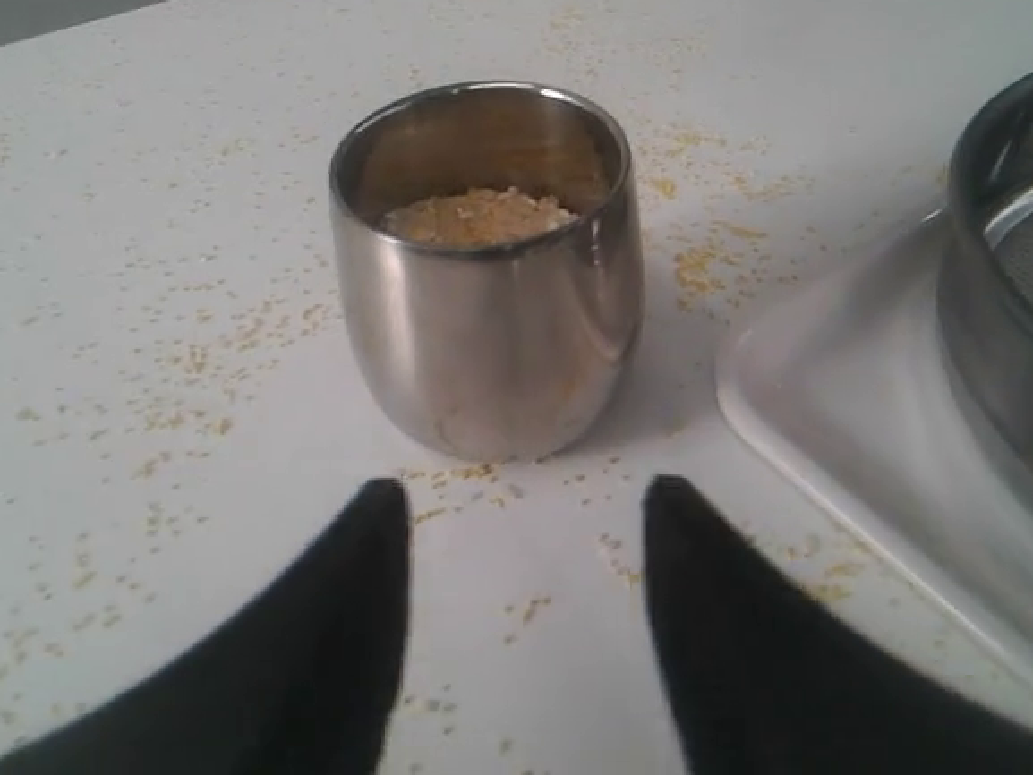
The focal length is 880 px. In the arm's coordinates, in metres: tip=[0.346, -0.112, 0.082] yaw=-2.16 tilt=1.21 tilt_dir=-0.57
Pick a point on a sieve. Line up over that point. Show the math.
Sieve: pixel (1014, 129)
Going straight down, the gripper lands: below the picture
Error right in the picture ≈ 0.138 m
Error up in the picture ≈ 0.155 m
Picture right, in the arm's axes = (cos(yaw), sin(yaw)) = (cos(-2.16), sin(-2.16)) = (-0.556, -0.831)
Picture up, in the arm's axes = (-sin(yaw), cos(yaw)) = (0.831, -0.556)
Move = error right × picture right + error up × picture up = 0.138 × (-0.556, -0.831) + 0.155 × (0.831, -0.556) = (0.052, -0.201) m
Target = tip + move = (0.346, -0.112) + (0.052, -0.201) = (0.398, -0.313) m
Length of the move = √(0.052² + (-0.201)²) = 0.208 m
Already lined up (within 0.02 m)? 0.208 ≥ 0.02, so no
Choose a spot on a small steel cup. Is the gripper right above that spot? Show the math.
Small steel cup: pixel (493, 353)
Going straight down, the gripper lands: below the picture
Error right in the picture ≈ -0.008 m
Error up in the picture ≈ 0.067 m
Picture right, in the arm's axes = (cos(yaw), sin(yaw)) = (cos(-2.16), sin(-2.16)) = (-0.556, -0.831)
Picture up, in the arm's axes = (-sin(yaw), cos(yaw)) = (0.831, -0.556)
Move = error right × picture right + error up × picture up = -0.008 × (-0.556, -0.831) + 0.067 × (0.831, -0.556) = (0.060, -0.031) m
Target = tip + move = (0.346, -0.112) + (0.060, -0.031) = (0.406, -0.143) m
Length of the move = √(0.060² + (-0.031)²) = 0.068 m
Lined up (within 0.02 m)? 0.068 ≥ 0.02, so no
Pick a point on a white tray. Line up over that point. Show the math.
White tray: pixel (835, 380)
Going straight down, the gripper lands: below the picture
Error right in the picture ≈ 0.081 m
Error up in the picture ≈ 0.096 m
Picture right, in the arm's axes = (cos(yaw), sin(yaw)) = (cos(-2.16), sin(-2.16)) = (-0.556, -0.831)
Picture up, in the arm's axes = (-sin(yaw), cos(yaw)) = (0.831, -0.556)
Move = error right × picture right + error up × picture up = 0.081 × (-0.556, -0.831) + 0.096 × (0.831, -0.556) = (0.035, -0.121) m
Target = tip + move = (0.346, -0.112) + (0.035, -0.121) = (0.381, -0.233) m
Length of the move = √(0.035² + (-0.121)²) = 0.126 m
Already lined up (within 0.02 m)? 0.126 ≥ 0.02, so no
